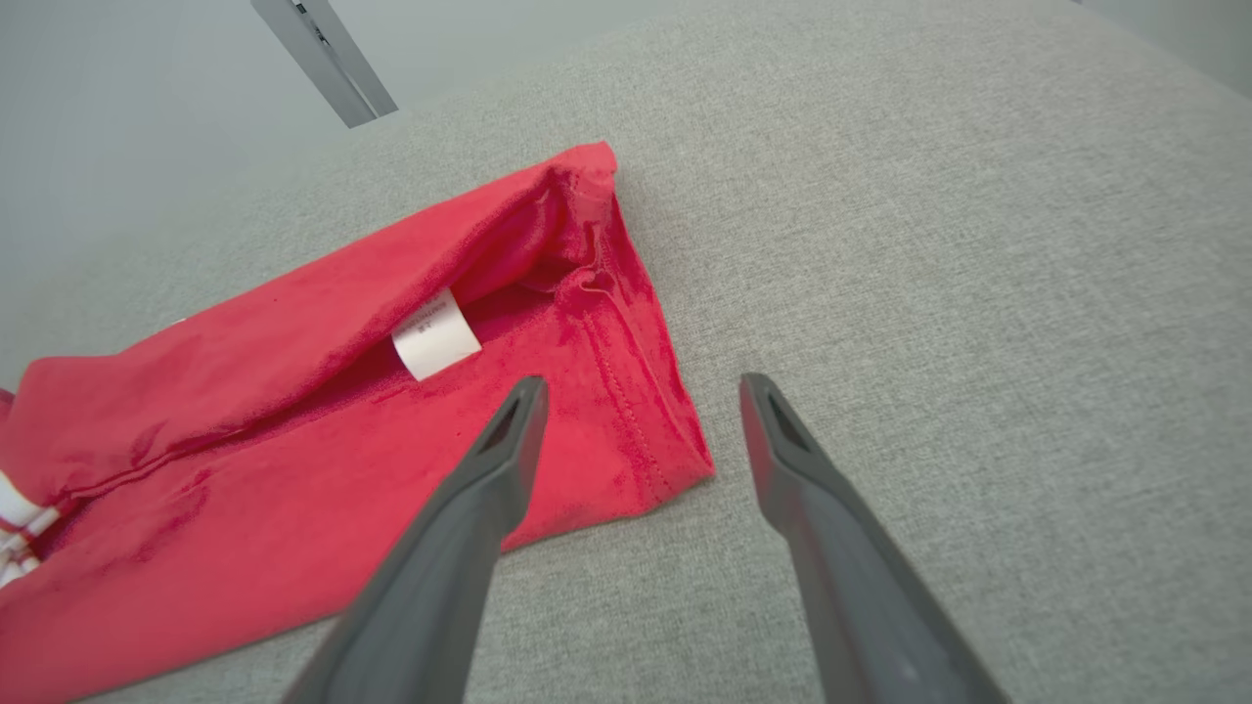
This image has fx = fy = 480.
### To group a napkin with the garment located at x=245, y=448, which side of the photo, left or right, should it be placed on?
left

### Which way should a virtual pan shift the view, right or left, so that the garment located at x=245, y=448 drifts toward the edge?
right

